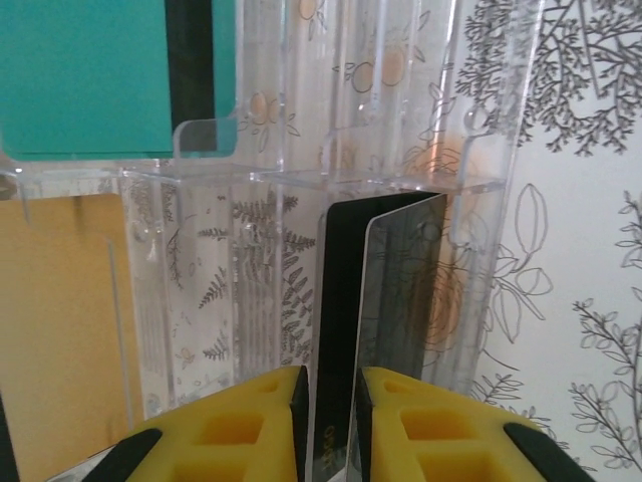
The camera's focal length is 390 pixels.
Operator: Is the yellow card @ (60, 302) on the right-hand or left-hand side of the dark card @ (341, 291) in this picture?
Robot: Left.
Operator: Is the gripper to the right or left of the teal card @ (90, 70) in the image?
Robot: Right.
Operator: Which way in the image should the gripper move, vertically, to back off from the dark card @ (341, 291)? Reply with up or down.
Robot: Down.
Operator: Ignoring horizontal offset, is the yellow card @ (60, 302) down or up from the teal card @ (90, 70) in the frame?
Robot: Down.
